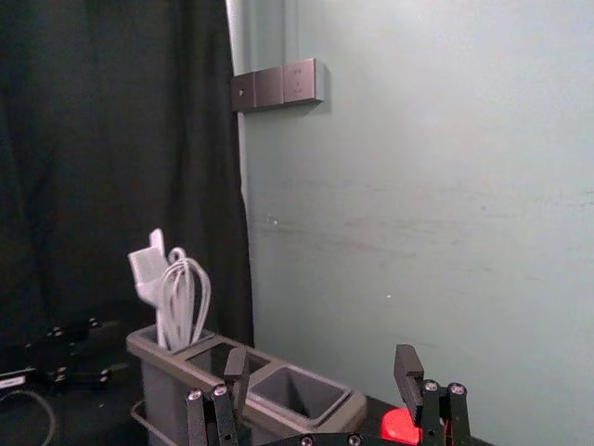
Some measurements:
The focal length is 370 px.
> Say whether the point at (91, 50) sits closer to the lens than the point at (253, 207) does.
yes
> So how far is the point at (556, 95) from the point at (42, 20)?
933 millimetres
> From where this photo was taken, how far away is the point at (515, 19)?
599 millimetres
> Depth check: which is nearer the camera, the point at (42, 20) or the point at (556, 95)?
the point at (556, 95)
